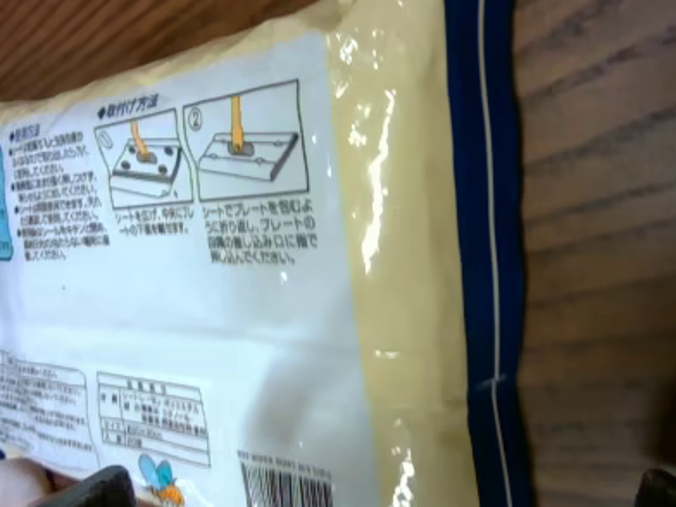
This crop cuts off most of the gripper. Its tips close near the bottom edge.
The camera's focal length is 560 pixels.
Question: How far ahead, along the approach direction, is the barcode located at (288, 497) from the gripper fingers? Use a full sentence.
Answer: In the pointing direction, the distance still to close between the jaws and the barcode located at (288, 497) is 19 millimetres.

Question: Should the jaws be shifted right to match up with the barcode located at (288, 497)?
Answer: no

